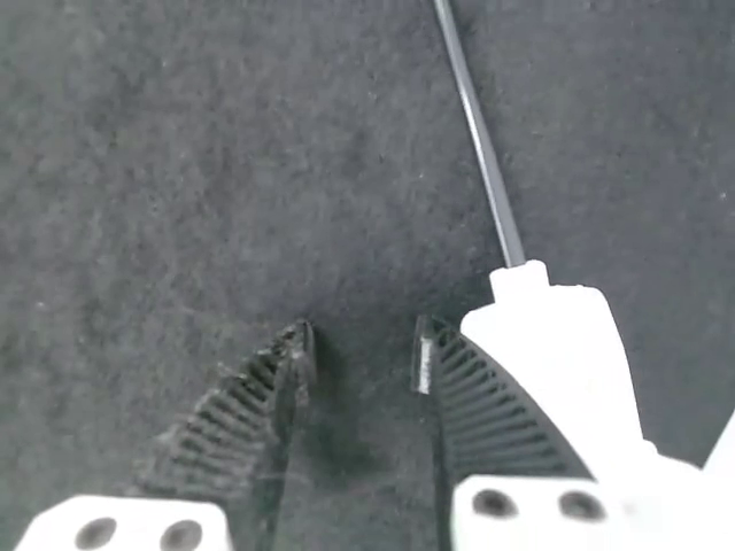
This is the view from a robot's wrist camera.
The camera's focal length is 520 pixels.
<question>Find the depth of the point at (56,93). Report lengths in centimeters.</question>
<answer>10.6</answer>
<question>Find the depth of the point at (233,62). Report lengths in centimeters.</question>
<answer>10.8</answer>
<question>Find the depth of the point at (424,475). Report lengths in centimeters.</question>
<answer>12.8</answer>
<question>Find the depth of the point at (71,41). Report lengths in centimeters.</question>
<answer>10.5</answer>
<question>Find the depth of the point at (376,223). Report lengths in centimeters.</question>
<answer>11.6</answer>
<question>Find the depth of the point at (59,301). Report lengths in centimeters.</question>
<answer>11.4</answer>
<question>Between the point at (376,223) and the point at (424,475), what's the distance, in centimeters?</question>
<answer>6.3</answer>
